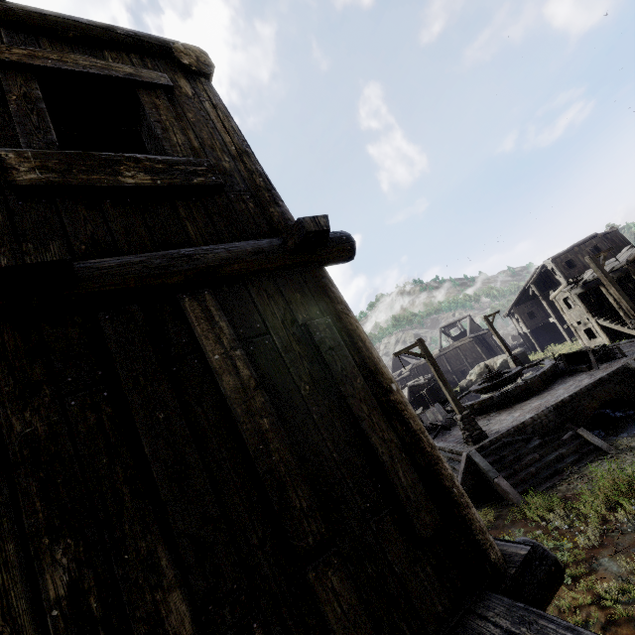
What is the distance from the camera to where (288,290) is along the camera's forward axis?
2473mm

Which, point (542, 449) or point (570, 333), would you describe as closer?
point (542, 449)

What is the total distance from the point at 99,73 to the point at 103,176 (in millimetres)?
1161

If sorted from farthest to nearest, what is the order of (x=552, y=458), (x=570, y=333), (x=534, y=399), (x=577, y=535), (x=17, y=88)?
(x=570, y=333), (x=534, y=399), (x=552, y=458), (x=577, y=535), (x=17, y=88)

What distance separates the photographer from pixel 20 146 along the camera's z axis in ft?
7.14

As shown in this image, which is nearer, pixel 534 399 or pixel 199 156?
pixel 199 156

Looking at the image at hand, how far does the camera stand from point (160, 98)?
288 centimetres

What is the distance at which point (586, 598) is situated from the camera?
20.4ft

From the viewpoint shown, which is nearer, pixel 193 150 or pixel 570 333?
pixel 193 150

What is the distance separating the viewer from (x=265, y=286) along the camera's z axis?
2.41m

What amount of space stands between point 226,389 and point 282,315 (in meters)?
0.70

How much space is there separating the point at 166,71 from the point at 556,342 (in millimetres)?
46605

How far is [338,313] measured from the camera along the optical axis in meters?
2.56

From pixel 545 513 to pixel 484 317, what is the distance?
18512 mm

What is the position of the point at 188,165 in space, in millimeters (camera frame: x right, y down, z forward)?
(-1059, -1245, 2596)

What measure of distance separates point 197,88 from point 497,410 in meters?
18.0

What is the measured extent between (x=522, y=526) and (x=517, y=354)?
92.9ft

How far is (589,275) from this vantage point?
23.1 m

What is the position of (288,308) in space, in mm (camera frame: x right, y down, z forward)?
(-221, -71, 2396)

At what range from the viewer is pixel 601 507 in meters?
8.09

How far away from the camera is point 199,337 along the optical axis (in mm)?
1973

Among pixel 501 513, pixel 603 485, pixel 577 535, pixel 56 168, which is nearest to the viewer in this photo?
pixel 56 168

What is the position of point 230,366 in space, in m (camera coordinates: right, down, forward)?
(-0.54, 0.30, 1.96)
